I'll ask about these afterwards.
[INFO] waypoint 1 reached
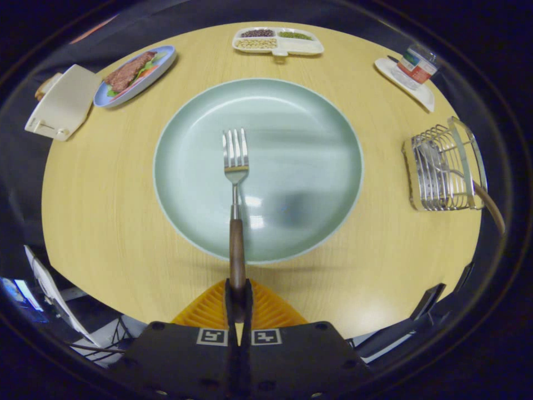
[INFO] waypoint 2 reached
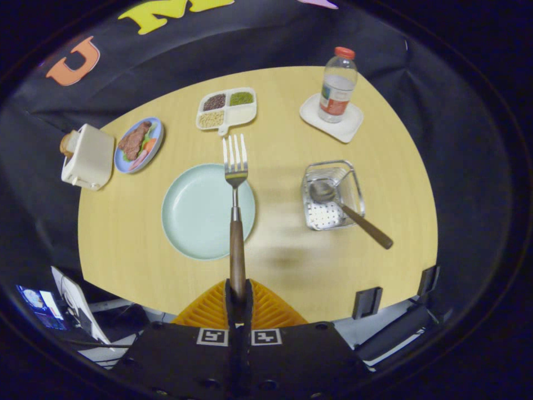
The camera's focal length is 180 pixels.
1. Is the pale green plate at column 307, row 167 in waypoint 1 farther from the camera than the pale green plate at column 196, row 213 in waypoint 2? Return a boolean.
False
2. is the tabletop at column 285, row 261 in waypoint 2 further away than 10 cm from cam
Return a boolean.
True
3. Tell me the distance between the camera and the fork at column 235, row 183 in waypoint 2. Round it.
16 cm.
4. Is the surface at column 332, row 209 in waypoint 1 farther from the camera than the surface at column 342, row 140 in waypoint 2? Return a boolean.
False
